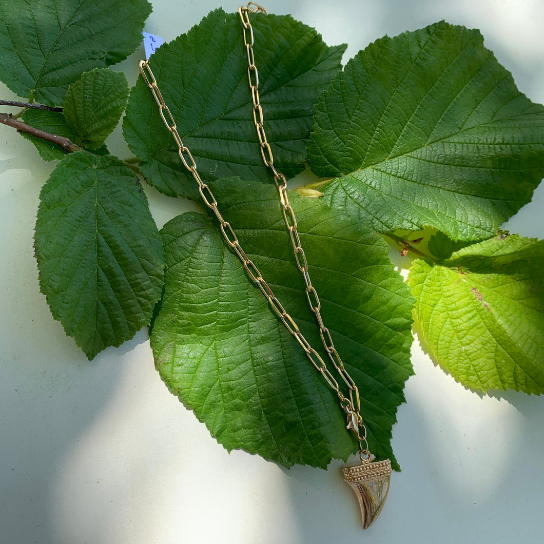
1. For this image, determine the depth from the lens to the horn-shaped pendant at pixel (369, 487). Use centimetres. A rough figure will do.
Somewhere near 32 cm.
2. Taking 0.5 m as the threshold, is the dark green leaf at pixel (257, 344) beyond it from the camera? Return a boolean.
False
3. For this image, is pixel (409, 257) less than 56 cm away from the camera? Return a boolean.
True
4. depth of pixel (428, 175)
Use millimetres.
It's roughly 335 mm from the lens.
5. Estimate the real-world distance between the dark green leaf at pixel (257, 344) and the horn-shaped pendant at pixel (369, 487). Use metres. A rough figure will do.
Close to 0.08 m.
